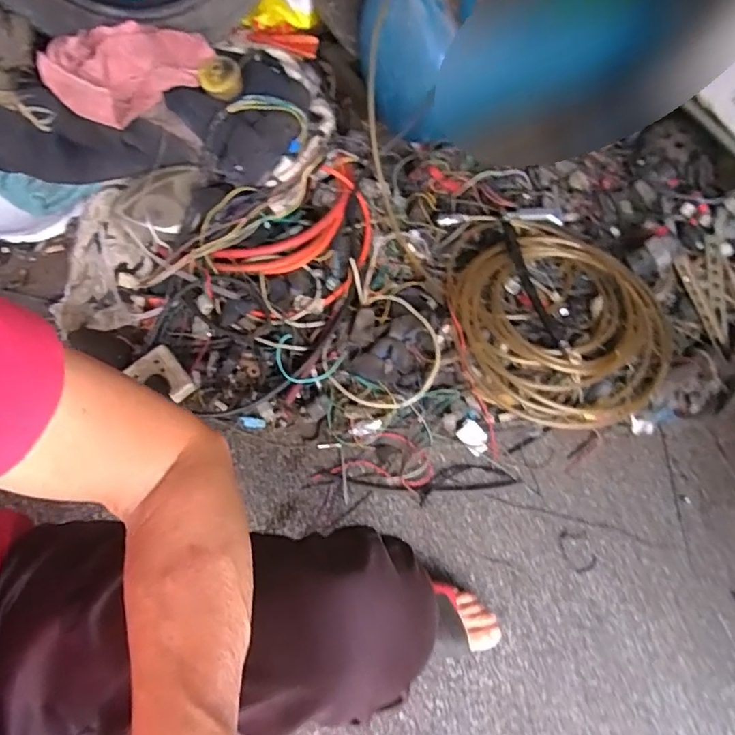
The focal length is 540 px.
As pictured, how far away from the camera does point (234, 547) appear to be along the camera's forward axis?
276 mm

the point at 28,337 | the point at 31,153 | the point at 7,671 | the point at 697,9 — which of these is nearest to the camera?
the point at 28,337

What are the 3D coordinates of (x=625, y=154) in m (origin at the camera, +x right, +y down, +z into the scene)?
(0.512, -0.423, 1.064)

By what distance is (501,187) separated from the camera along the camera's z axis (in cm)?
100.2

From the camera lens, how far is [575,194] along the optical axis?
1.012m

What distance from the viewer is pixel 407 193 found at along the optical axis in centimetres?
100.8

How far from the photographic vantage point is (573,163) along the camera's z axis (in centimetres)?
106.1

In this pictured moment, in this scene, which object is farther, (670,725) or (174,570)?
(670,725)

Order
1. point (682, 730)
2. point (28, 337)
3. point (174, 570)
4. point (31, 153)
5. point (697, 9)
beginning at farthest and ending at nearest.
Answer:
point (697, 9) > point (31, 153) > point (682, 730) > point (174, 570) > point (28, 337)

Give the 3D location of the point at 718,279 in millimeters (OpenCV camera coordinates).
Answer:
(601, -150, 917)

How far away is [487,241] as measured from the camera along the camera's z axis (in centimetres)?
94.7

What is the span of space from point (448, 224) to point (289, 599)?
0.774 m

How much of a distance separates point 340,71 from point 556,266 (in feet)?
2.390

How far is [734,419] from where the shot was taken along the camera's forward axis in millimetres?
875

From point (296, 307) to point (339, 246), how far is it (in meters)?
0.137

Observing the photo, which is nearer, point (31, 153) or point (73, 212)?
point (31, 153)

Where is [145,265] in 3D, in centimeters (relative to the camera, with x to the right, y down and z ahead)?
(-35.7, -16.4, 86.3)

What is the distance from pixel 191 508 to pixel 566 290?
2.623ft

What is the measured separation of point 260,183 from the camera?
35.45 inches

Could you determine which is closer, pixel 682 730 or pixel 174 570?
pixel 174 570

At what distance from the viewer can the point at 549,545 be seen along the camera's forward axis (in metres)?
0.748

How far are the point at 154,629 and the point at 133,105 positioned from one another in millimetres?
868

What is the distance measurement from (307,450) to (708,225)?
31.49 inches
